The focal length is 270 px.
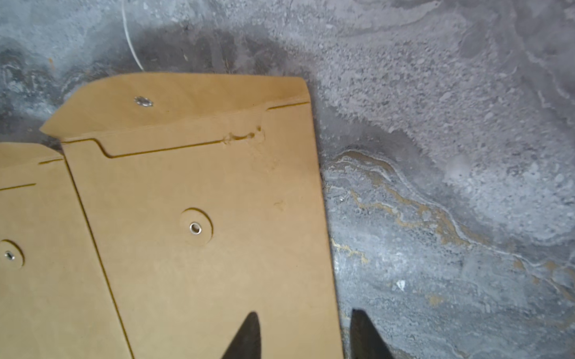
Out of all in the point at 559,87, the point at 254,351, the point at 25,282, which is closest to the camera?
the point at 254,351

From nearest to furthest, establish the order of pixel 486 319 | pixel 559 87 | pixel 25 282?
pixel 559 87 < pixel 486 319 < pixel 25 282

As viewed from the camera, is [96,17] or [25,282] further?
[25,282]

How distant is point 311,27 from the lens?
136 mm

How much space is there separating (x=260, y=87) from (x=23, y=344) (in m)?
0.307

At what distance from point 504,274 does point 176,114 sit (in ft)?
0.680

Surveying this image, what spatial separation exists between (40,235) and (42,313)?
0.071 metres

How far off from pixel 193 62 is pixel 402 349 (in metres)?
0.208

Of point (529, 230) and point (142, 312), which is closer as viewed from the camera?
point (529, 230)

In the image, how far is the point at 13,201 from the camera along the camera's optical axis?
0.212 meters

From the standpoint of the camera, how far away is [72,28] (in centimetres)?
17.1

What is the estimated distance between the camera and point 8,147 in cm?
19.9

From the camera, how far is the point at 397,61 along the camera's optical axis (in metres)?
0.129

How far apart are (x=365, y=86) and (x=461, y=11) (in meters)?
0.053

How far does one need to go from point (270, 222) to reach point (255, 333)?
0.083 metres

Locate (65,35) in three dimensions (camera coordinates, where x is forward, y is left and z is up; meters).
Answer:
(0.174, 0.136, 0.083)

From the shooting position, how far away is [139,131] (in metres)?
0.175

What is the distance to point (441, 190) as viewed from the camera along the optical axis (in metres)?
0.137

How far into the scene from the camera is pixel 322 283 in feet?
0.536

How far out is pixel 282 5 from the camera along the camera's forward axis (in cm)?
13.7

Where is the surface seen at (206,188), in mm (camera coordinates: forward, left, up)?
(171, 50, -5)

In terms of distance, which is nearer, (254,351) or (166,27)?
(254,351)

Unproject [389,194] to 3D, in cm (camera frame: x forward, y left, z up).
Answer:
(14.5, -5.7, -0.8)
